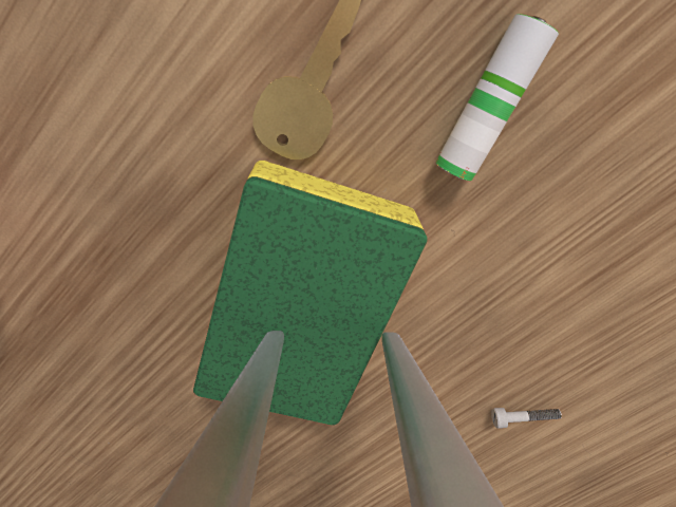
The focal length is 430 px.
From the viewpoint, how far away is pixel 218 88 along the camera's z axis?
0.467 ft

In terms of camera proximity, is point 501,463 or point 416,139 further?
point 501,463

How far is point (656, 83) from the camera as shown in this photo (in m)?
0.14

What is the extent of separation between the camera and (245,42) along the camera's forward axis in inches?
5.36

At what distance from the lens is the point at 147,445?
8.79 inches

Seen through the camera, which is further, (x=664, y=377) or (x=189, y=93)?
(x=664, y=377)

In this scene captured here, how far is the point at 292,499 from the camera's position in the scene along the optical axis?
0.813ft

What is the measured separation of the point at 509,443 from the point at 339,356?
128mm

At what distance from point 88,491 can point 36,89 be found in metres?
0.22

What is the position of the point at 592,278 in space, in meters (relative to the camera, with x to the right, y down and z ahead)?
(0.108, 0.011, 0.181)

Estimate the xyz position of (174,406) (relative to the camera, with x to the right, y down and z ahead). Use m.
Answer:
(-0.080, 0.075, 0.211)

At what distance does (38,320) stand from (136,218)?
7.1cm

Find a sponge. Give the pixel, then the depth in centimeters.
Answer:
(307, 287), 15.0 centimeters

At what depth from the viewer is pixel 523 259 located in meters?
0.18

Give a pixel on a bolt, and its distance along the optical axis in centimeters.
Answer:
(522,415), 21.1 centimeters

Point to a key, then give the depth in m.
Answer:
[304,95], 0.141 m

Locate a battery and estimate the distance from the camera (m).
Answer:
[496,94], 0.132 m

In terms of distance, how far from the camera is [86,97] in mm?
143

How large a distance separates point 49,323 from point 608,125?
237 mm

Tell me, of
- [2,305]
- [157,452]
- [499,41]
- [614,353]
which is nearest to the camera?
[499,41]

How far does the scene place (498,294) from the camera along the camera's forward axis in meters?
0.18
